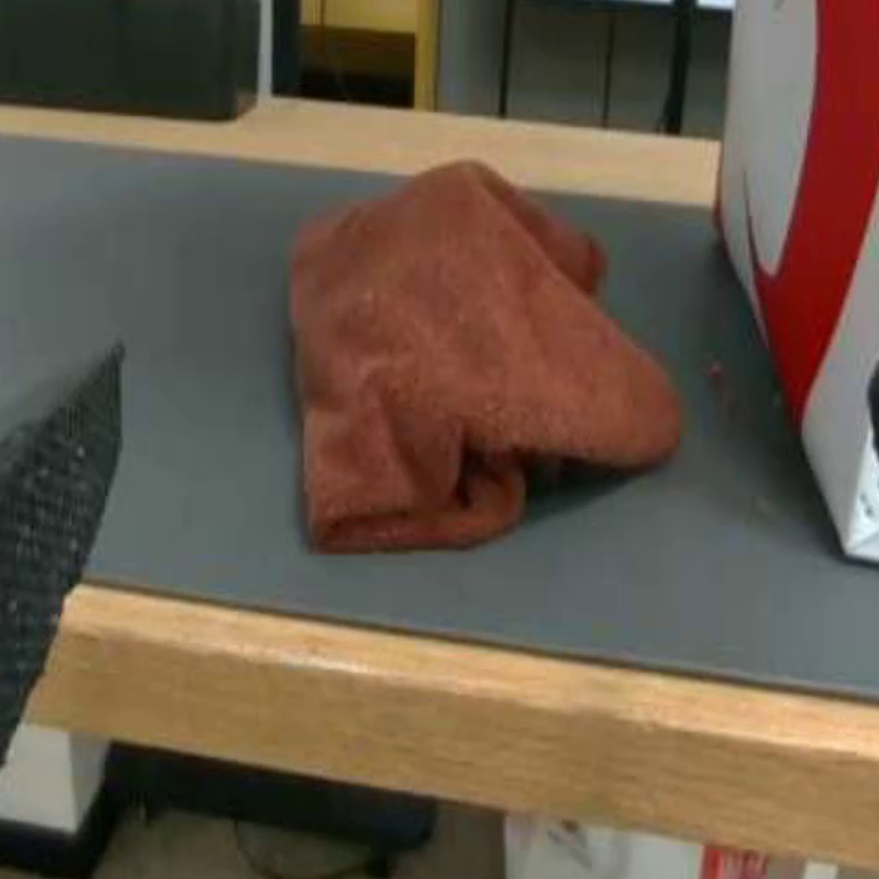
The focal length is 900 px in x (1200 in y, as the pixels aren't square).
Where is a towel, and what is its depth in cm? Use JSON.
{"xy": [459, 358], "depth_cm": 22.9}
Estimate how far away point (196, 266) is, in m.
0.40
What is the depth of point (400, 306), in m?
0.24
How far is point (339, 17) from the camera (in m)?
2.26
